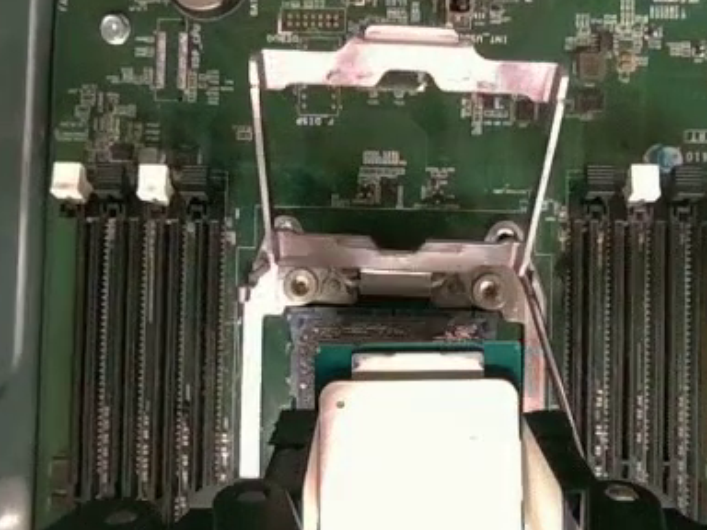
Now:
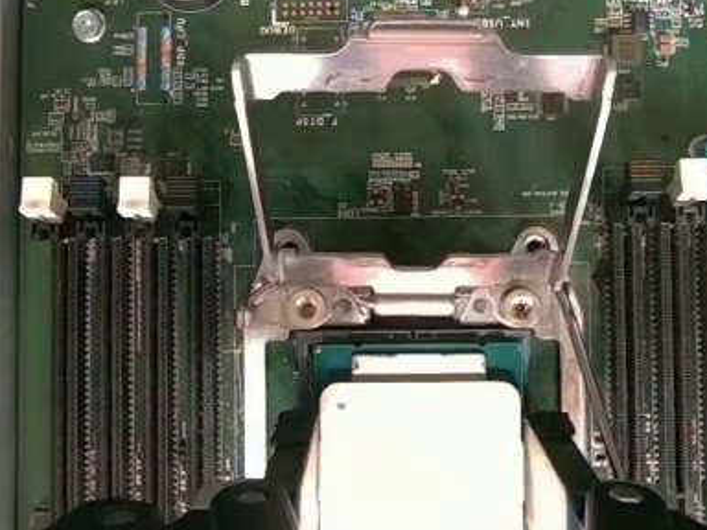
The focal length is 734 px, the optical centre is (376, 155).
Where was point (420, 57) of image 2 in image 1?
[408, 60]
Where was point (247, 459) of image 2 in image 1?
[243, 418]
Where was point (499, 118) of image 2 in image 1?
[477, 124]
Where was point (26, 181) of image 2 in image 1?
[57, 165]
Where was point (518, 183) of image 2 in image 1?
[491, 181]
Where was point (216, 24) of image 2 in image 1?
[228, 32]
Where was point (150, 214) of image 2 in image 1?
[165, 198]
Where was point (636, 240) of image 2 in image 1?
[593, 235]
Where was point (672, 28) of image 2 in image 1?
[634, 48]
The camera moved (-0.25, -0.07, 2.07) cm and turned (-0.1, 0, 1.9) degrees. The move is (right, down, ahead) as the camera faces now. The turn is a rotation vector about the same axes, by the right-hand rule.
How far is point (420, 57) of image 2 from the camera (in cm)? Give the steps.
Same point in image 1: (408, 60)
Lens distortion: small
With the camera's turn undone = (408, 60) rotated by (0.1, 0, -1.9) degrees = (405, 58)
Parallax in x = 405 - 420 = -15 px
Pixels from centre = 405 - 376 = 29 px
Depth = (focal length * move right - pixels from centre * move ahead) / parallax = (734 * (-0.25) - 29 * 2.07) / (-15) = (-183.5 - 60.03) / (-15) = -243.53 / (-15) = 16.2 cm
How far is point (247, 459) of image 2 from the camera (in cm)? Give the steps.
Same point in image 1: (243, 418)
Lens distortion: small
With the camera's turn undone = (243, 418) rotated by (0.1, 0, -1.9) degrees = (252, 421)
Parallax in y = 421 - 459 = -38 px
Pixels from centre = 421 - 155 = 266 px
Depth = (focal length * move down - pixels from centre * move ahead) / parallax = (734 * (-0.07) - 266 * 2.07) / (-38) = (-51.38 - 550.62) / (-38) = -602 / (-38) = 15.8 cm
